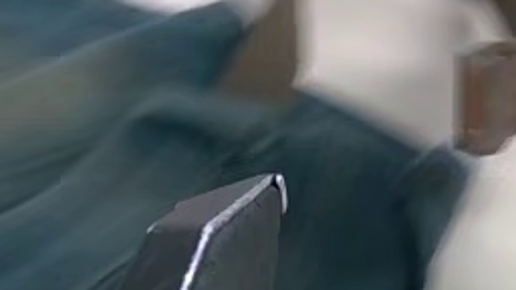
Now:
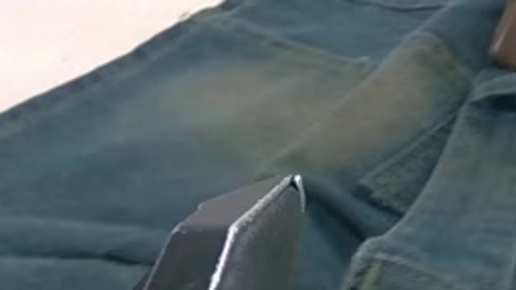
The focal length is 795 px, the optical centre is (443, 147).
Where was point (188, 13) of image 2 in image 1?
out of view
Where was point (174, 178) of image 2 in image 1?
out of view
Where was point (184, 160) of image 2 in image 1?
out of view
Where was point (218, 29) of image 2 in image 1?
out of view
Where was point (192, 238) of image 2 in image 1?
on the gripper
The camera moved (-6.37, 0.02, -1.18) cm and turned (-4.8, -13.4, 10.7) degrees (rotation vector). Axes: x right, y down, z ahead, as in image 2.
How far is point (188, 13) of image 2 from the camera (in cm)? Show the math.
Same point in image 1: out of view, so can't triangulate
Estimated depth: about 48.1 cm
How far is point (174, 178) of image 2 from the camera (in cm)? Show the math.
Same point in image 1: out of view, so can't triangulate
Estimated depth: about 34.0 cm
